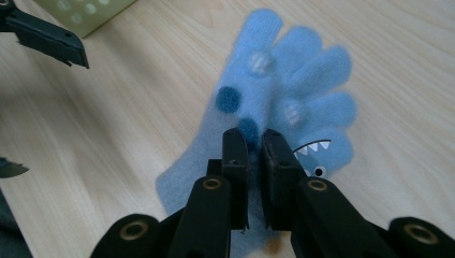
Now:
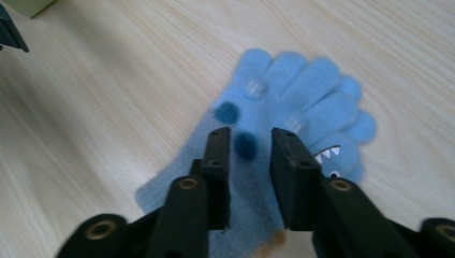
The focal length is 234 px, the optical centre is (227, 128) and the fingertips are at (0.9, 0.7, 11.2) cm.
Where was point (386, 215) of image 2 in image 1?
[362, 214]
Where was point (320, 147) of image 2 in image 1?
[309, 139]
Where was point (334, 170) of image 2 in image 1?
[320, 165]
